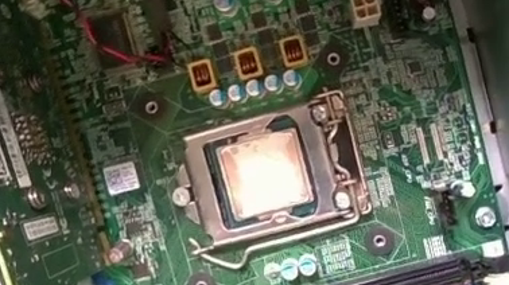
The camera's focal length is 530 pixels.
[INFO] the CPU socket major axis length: 7.3 centimeters
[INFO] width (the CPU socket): 5.1 centimeters
